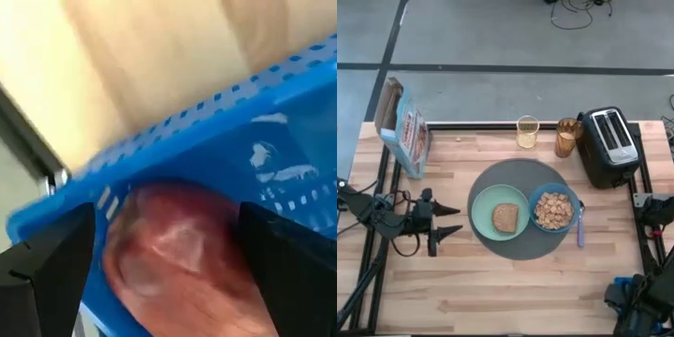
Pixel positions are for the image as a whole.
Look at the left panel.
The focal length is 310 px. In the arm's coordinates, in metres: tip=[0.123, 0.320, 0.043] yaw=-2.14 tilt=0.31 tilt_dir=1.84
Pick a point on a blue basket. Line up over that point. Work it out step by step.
Blue basket: at (297, 178)
Going straight down, the gripper lands at: (175, 220)
Gap right in the picture ≈ 0.053 m
Gap up in the picture ≈ -0.008 m (measured in the arm's xy plane; from this camera angle, the point appears above the landing spot)
Picture right, in the arm's axes = (cos(yaw), sin(yaw)) = (cos(-2.14), sin(-2.14)) = (-0.539, -0.842)
Picture up, in the arm's axes = (-sin(yaw), cos(yaw)) = (0.842, -0.539)
Move = gap right × picture right + gap up × picture up = 0.053 × (-0.539, -0.842) + (-0.008) × (0.842, -0.539) = (-0.035, -0.040) m
Goal = tip + move = (0.123, 0.320) + (-0.035, -0.040) = (0.088, 0.280) m
Distance to move = √((-0.035)² + (-0.040)²) = 0.053 m
Lined up already (within 0.02 m)? 0.053 ≥ 0.02, so no
